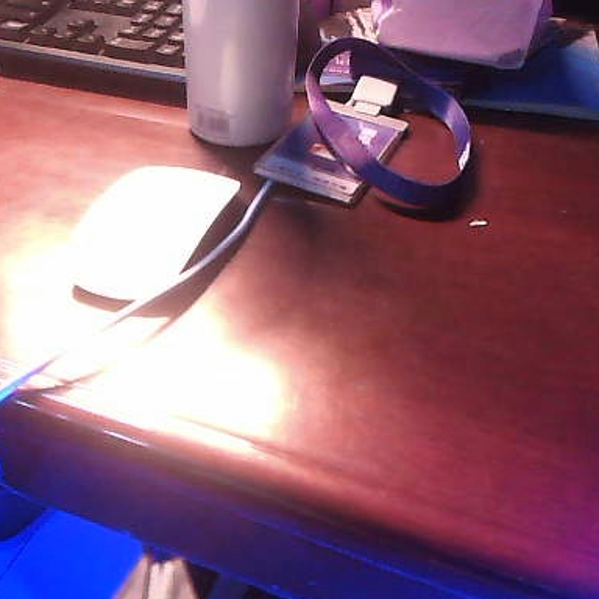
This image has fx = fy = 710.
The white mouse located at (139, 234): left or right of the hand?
left
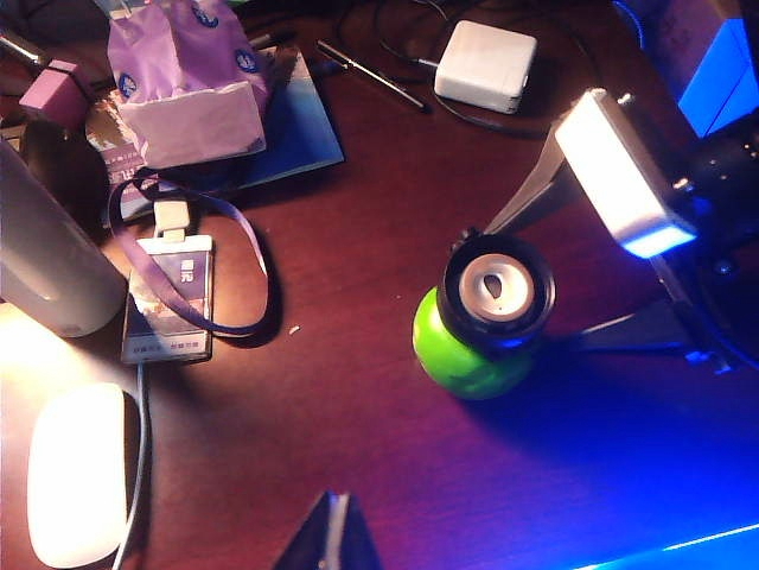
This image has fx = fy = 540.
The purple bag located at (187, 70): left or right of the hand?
left
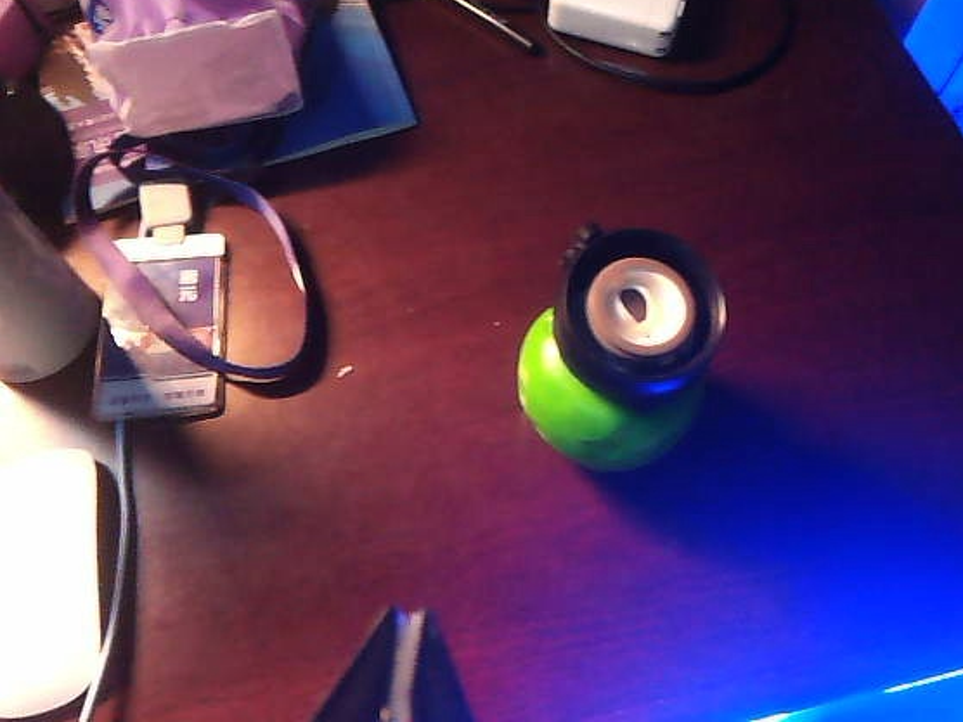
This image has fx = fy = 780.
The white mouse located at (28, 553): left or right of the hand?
left
